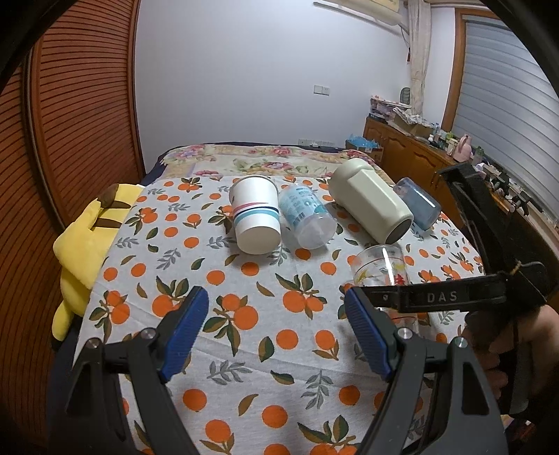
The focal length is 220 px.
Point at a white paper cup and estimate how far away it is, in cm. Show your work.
Location: (253, 198)
Edge pixels: (233, 216), (278, 213)
Size in pixels = √((278 − 233)² + (216 − 213)²) = 45 px
Actual size ≈ 5.5 cm
Distance = focal length × actual size ÷ size in pixels = 220 × 5.5 ÷ 45 = 26.9 cm
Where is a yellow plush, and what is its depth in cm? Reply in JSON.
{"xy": [100, 220], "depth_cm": 40.1}
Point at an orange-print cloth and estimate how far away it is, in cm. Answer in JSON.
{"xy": [276, 376], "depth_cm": 15.6}
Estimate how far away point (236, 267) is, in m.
0.246
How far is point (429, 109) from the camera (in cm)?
151.0
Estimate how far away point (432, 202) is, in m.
0.326
